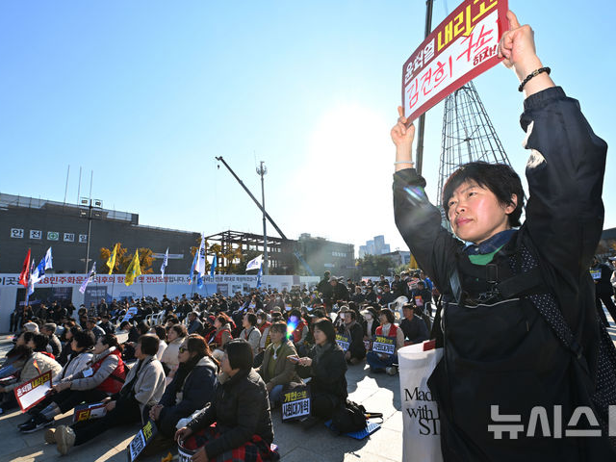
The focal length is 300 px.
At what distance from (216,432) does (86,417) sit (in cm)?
273

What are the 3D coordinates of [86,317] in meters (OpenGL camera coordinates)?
(-9.15, -3.57, -12.43)

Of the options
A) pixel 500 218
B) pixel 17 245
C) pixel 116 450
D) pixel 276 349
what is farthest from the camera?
pixel 17 245

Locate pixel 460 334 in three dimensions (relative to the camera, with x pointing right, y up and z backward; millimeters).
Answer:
(591, -402, -1161)

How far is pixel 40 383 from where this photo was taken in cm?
538

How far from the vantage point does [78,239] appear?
43.8 metres

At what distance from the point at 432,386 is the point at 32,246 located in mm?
53542

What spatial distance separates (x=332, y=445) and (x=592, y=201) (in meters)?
4.16

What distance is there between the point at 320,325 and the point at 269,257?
190 ft

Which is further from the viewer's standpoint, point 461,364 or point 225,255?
point 225,255

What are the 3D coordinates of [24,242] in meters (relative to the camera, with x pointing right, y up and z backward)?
(-36.98, -1.48, -39.35)

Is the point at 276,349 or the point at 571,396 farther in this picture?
the point at 276,349

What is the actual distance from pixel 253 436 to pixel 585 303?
333 cm

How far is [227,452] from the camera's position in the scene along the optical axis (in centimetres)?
296

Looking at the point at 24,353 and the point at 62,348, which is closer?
the point at 24,353

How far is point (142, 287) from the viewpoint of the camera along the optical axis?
2014 centimetres

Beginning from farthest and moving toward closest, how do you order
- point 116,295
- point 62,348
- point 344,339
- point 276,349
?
point 116,295, point 62,348, point 344,339, point 276,349

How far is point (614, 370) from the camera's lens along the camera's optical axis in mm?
1114

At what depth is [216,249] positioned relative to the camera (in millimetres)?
52992

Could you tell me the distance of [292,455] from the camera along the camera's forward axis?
370 cm

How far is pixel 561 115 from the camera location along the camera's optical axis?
1006 mm

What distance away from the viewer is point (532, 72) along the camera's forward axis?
1143mm

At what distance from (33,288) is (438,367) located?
20629 millimetres
